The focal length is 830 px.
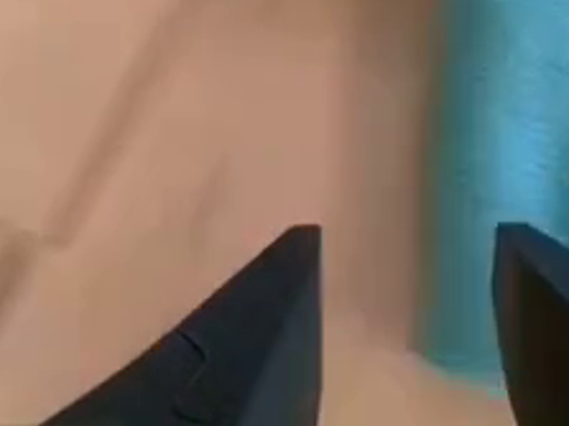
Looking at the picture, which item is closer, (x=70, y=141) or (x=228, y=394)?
(x=228, y=394)

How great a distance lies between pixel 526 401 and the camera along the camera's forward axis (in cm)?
9.4

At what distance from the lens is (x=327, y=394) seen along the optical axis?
132 mm

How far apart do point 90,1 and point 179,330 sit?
0.300 feet

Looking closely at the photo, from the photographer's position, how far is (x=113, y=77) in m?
0.145

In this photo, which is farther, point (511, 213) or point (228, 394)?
point (511, 213)

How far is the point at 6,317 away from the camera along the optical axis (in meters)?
0.135

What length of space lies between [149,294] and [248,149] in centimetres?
2.9

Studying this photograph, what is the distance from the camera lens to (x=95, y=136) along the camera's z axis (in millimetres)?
142

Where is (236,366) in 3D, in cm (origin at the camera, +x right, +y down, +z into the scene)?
(-0.4, 1.2, 6.9)

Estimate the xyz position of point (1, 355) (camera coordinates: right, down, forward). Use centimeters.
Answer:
(-4.4, 2.2, 13.3)

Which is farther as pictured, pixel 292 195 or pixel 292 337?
pixel 292 195

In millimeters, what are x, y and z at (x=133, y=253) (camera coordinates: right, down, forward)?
(-24, 6, 137)

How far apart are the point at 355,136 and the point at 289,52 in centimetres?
2.0

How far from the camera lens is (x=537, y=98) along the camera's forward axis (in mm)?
144

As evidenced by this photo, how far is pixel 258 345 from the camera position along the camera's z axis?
0.238 feet

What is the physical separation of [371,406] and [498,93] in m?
0.058

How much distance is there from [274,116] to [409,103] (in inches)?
0.94

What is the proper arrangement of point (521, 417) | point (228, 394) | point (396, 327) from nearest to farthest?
point (228, 394) → point (521, 417) → point (396, 327)

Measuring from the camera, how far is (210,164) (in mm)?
141

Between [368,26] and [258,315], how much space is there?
3.28 inches

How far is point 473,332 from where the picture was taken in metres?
0.134

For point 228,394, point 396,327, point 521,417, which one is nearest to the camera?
point 228,394
